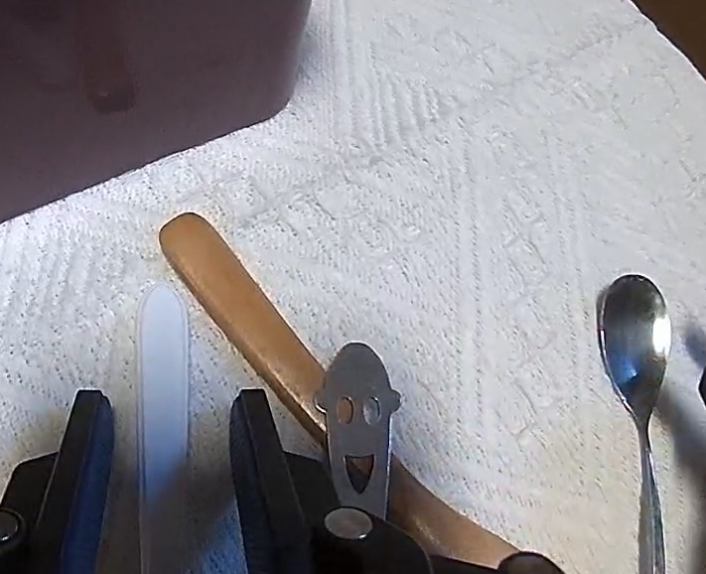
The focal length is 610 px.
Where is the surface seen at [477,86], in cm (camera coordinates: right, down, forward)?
(4.0, -5.9, 17.7)

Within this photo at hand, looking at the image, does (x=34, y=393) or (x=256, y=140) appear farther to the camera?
(x=256, y=140)

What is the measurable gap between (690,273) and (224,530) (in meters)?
0.15

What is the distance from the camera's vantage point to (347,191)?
151 millimetres

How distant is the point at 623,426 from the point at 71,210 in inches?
5.75

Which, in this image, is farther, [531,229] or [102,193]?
[531,229]

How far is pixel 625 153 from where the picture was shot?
0.18 meters

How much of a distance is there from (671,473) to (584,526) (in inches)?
1.27

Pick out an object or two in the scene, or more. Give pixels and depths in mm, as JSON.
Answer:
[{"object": "translucent plastic spoon", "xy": [163, 571], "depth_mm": 108}]

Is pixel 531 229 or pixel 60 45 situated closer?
pixel 60 45

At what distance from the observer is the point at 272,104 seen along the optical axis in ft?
0.48

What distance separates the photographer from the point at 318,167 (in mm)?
152

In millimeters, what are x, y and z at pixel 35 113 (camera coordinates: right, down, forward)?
(-57, -32, 98)

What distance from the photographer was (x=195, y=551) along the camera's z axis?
111 millimetres

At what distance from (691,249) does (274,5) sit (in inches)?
5.69

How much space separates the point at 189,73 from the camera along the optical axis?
116mm

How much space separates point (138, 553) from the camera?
10.9 cm

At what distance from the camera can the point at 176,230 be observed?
0.13 m
